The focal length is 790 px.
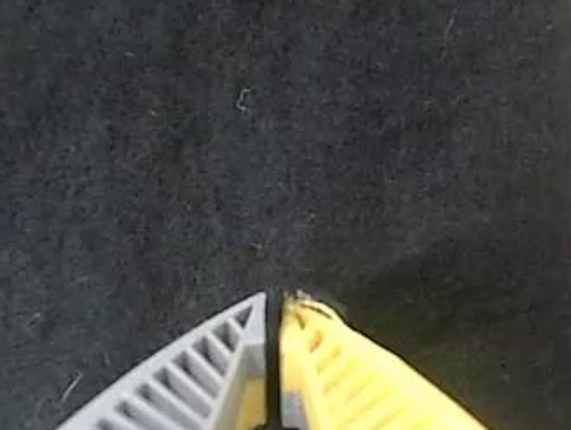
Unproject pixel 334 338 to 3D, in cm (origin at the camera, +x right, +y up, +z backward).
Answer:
(0.7, -1.8, -11.5)

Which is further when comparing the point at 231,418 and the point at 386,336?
the point at 386,336

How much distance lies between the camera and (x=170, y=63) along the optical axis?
140 millimetres

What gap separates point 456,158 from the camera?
135 mm

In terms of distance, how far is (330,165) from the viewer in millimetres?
137

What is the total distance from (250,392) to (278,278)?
26mm

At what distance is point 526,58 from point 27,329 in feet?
0.32

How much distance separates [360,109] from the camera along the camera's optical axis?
0.450 feet

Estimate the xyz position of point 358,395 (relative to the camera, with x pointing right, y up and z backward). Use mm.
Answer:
(9, -23, -102)

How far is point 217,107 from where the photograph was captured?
139 millimetres

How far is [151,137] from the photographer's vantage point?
0.14m

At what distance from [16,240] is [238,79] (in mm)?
47

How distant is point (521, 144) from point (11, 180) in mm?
88

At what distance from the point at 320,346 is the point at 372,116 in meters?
0.04

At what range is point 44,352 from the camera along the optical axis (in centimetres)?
13.7

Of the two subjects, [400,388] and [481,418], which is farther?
[481,418]

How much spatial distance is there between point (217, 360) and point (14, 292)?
0.149 feet

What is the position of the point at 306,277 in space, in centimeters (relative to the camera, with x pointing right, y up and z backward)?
(0.4, -1.1, -13.5)

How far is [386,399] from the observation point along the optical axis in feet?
0.33

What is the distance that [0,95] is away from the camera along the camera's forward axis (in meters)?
0.14
